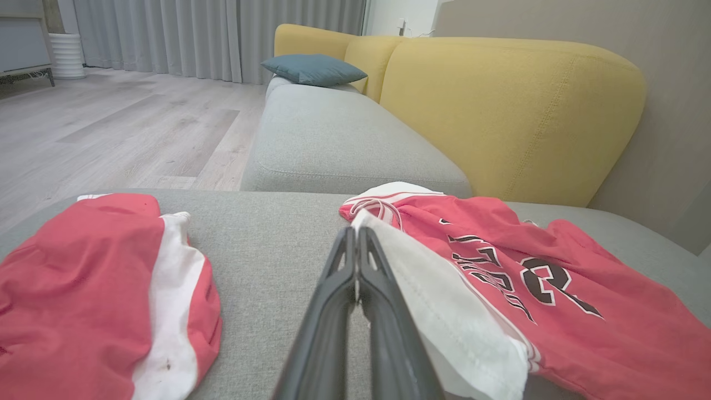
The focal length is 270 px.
Is a blue pillow in the frame? Answer: yep
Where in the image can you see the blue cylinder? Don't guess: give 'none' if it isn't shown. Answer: none
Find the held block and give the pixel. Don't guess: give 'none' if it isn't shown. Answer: none
please estimate depth for the spot at (591,50)
In inches, please. Answer: 21.5
